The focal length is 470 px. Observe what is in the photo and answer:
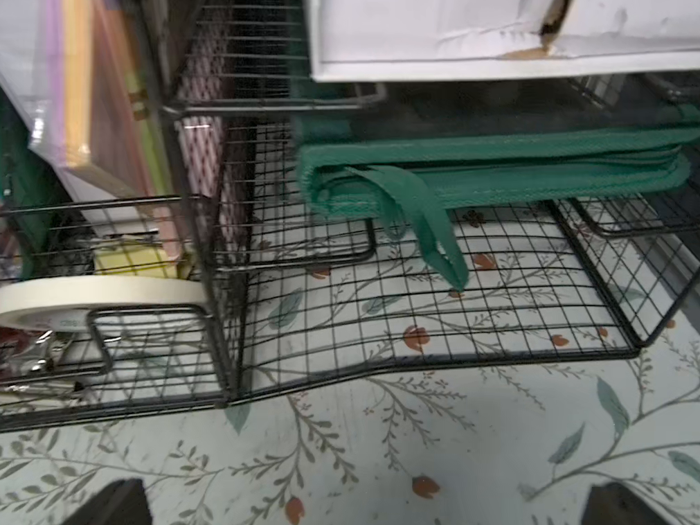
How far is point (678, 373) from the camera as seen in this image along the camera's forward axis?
0.243 meters

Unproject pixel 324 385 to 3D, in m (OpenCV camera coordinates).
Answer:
(-0.012, 0.058, 0.240)

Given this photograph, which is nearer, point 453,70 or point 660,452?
point 453,70

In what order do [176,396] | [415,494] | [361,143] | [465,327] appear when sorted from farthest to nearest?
[465,327]
[176,396]
[415,494]
[361,143]

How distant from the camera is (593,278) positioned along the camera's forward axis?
0.284 meters

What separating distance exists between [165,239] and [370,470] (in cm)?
13.5

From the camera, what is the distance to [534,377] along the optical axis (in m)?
0.242

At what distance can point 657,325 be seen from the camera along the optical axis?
0.795ft

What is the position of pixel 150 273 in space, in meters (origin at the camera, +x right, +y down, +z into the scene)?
(-0.094, 0.004, 0.228)

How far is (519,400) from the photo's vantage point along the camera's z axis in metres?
0.234

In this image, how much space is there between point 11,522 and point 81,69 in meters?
0.172

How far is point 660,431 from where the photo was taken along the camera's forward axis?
223 mm

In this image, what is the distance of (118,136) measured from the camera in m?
0.179

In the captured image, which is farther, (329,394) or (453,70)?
(329,394)

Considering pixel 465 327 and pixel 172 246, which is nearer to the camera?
pixel 172 246

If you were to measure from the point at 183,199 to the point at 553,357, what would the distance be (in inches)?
7.87

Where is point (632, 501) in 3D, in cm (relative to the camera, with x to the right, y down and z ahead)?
(4.4, 3.5, 7.1)

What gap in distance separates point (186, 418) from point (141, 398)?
0.077ft

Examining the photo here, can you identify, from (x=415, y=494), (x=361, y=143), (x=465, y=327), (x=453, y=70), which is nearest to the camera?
(x=453, y=70)

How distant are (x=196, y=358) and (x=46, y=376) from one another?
6.5 cm

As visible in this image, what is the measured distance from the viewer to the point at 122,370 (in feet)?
0.792

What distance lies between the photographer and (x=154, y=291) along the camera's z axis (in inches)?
7.20
